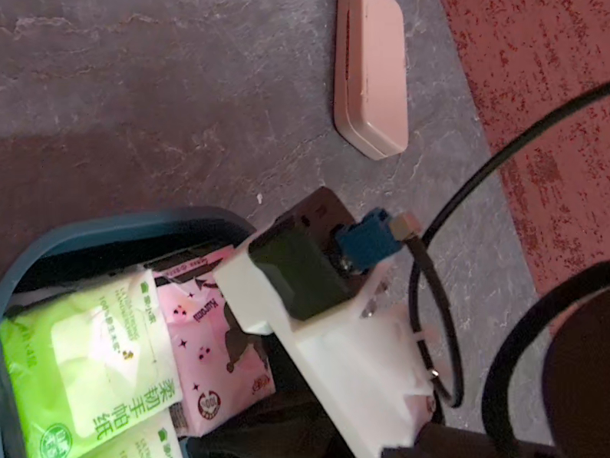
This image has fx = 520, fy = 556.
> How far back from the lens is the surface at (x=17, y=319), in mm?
about 165 mm
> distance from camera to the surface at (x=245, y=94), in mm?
about 392 mm
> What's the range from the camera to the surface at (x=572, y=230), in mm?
about 782 mm
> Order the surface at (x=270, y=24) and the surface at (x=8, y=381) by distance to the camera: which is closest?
the surface at (x=8, y=381)
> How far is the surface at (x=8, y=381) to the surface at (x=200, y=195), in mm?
about 190 mm
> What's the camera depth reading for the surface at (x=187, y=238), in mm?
about 250 mm
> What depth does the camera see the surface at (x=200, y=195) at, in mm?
about 333 mm
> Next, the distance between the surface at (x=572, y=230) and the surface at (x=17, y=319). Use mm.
about 739 mm
